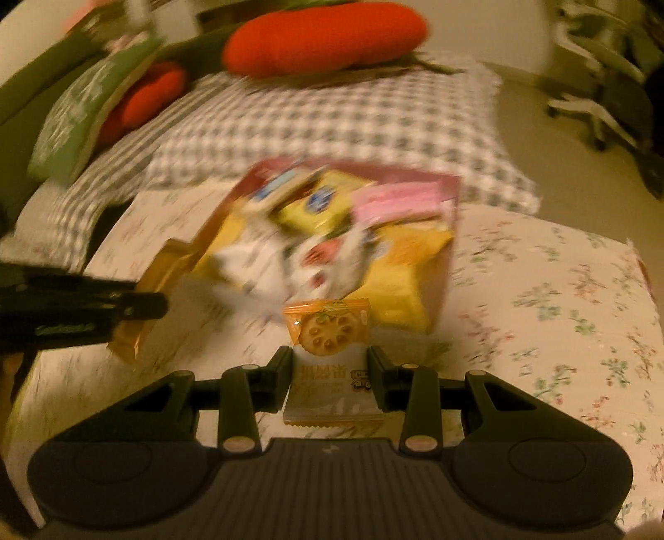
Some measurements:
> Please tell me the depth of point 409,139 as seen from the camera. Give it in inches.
13.0 inches
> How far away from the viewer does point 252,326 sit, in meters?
0.282 meters
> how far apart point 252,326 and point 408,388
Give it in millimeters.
211 millimeters
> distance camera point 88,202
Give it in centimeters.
38.1 centimeters
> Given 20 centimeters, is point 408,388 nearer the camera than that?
yes
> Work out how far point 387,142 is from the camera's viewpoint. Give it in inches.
13.3 inches
